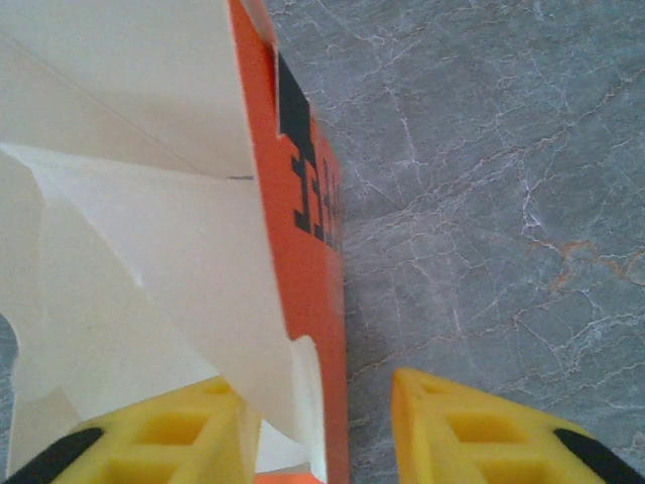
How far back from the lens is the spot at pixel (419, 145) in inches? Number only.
7.2
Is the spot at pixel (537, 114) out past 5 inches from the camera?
yes
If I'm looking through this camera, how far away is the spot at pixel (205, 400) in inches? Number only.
2.9
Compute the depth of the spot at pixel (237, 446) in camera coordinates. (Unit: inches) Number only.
2.8
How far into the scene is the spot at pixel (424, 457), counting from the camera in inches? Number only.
2.6
